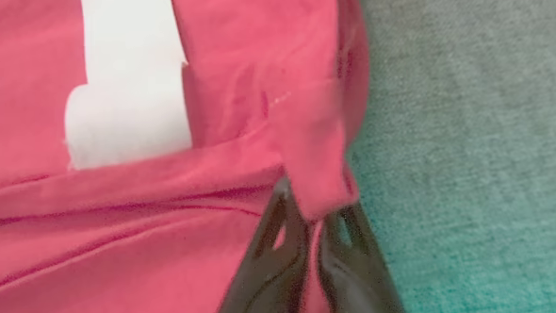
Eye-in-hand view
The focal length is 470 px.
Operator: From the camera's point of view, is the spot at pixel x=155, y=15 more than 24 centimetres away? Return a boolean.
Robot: False
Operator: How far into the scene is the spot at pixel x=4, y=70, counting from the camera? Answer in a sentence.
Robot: The camera sees the spot at pixel x=4, y=70 at a depth of 12.9 centimetres.
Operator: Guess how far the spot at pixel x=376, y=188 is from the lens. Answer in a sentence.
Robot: From the viewpoint of this photo, the spot at pixel x=376, y=188 is 10.0 centimetres away.
